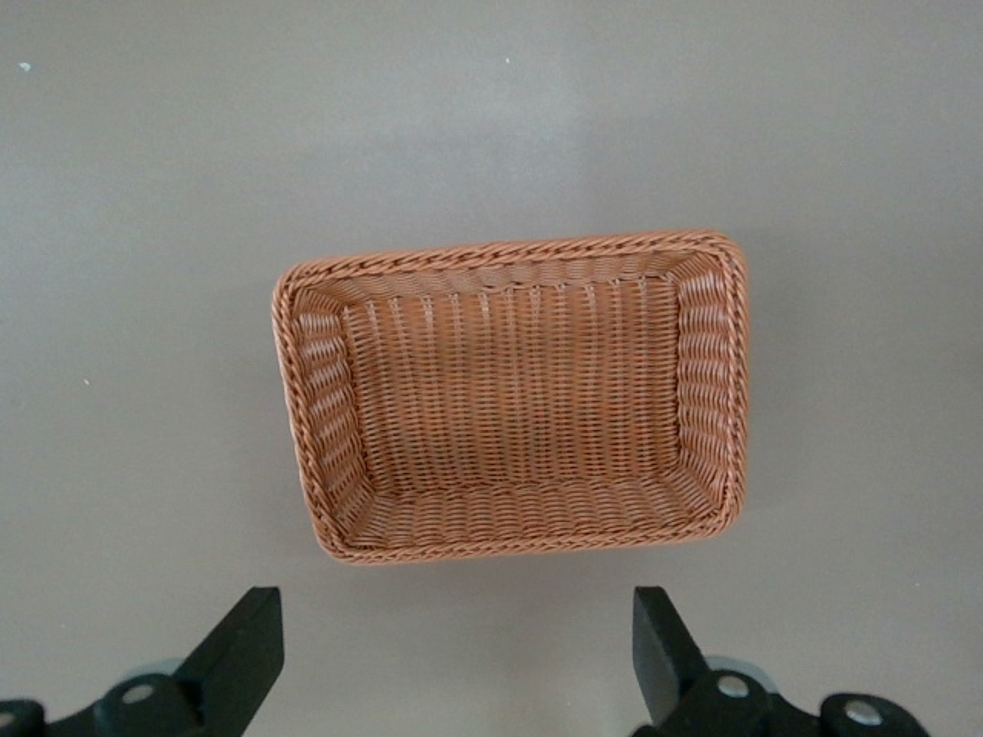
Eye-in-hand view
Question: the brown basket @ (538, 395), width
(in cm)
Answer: 24.1cm

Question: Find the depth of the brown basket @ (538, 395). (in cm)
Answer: 50.4cm

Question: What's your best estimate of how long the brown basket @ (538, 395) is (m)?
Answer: 0.339m

